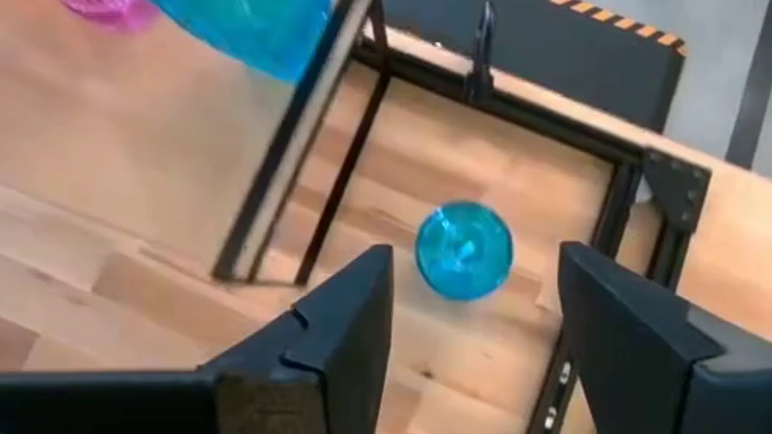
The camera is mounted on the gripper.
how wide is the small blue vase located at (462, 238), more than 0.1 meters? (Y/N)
N

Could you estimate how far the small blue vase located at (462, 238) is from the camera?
Roughly 14.1 inches

